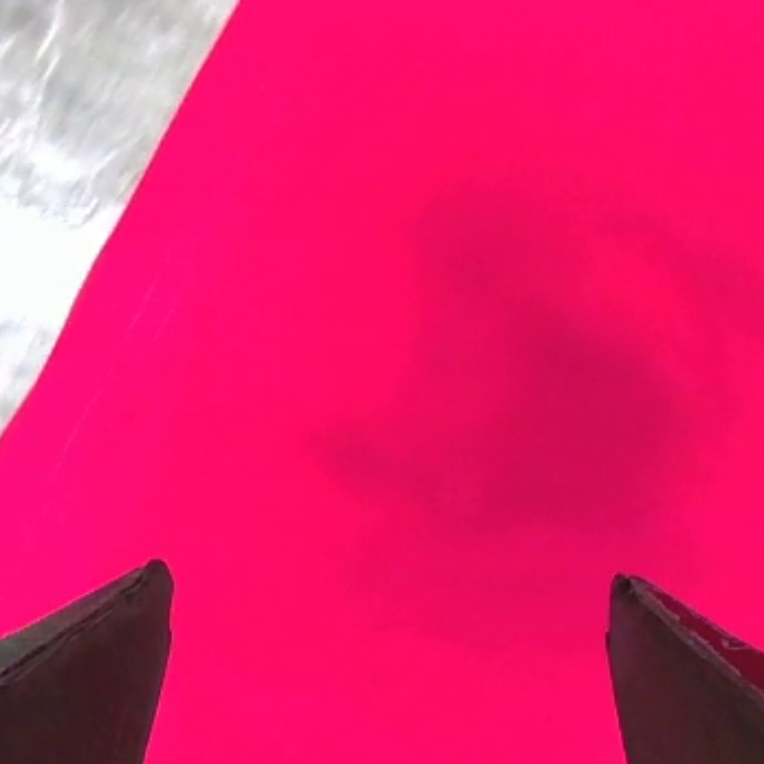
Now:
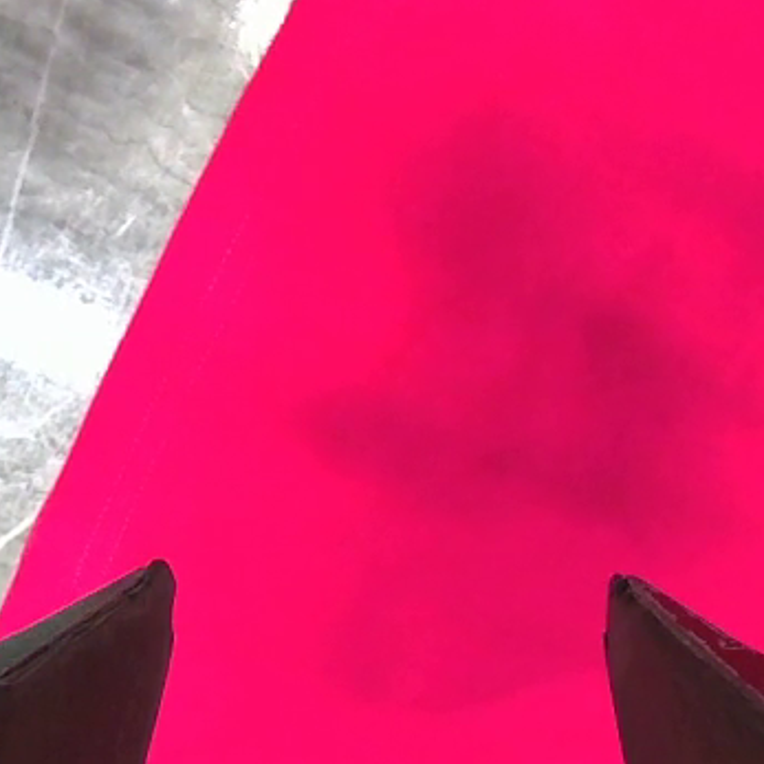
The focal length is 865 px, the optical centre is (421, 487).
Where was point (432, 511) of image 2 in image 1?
[507, 300]
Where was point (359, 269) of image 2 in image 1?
[458, 14]
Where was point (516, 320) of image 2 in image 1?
[615, 87]
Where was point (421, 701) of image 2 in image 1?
[475, 517]
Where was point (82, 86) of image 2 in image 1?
out of view
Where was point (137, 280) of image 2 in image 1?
[221, 5]
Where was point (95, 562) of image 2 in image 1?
[146, 331]
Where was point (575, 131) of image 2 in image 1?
out of view
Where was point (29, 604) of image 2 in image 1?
[70, 376]
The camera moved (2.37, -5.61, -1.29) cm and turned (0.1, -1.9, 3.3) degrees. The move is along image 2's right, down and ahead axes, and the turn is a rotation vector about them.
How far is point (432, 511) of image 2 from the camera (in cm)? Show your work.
Same point in image 1: (507, 300)
Lens distortion: small
With the camera's turn undone = (507, 300) rotated by (-0.1, 1.9, -3.3) degrees = (525, 295)
Parallax in y = 295 − 511 = -216 px
Pixels from centre = 295 − 487 = -192 px
Depth = (focal length × move down − pixels from centre × move ahead) ÷ parallax = (865 × (-5.61) − (-192) × (-1.29)) ÷ (-216) = (-4852.65 − 247.68) ÷ (-216) = -5100.33 ÷ (-216) = 23.6 cm
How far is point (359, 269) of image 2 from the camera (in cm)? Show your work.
Same point in image 1: (458, 14)
Lens distortion: small
With the camera's turn undone = (458, 14) rotated by (-0.1, 1.9, -3.3) degrees = (459, 13)
Parallax in y = 13 − 269 = -256 px
Pixels from centre = 13 − 487 = -474 px
Depth = (focal length × move down − pixels from centre × move ahead) ÷ parallax = (865 × (-5.61) − (-474) × (-1.29)) ÷ (-256) = (-4852.65 − 611.46) ÷ (-256) = -5464.11 ÷ (-256) = 21.3 cm
